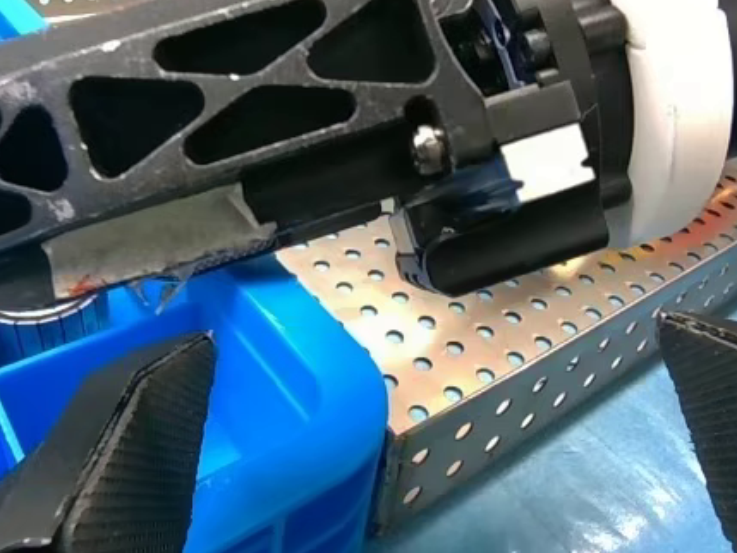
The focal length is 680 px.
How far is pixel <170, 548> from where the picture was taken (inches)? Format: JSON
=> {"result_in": 3.3}
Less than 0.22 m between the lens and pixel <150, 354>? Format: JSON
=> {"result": true}
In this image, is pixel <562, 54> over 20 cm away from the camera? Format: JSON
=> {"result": false}
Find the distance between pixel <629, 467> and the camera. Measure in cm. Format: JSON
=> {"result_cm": 21.0}
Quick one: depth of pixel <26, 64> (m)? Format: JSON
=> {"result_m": 0.065}
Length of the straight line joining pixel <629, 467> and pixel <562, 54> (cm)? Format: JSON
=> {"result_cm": 16.3}
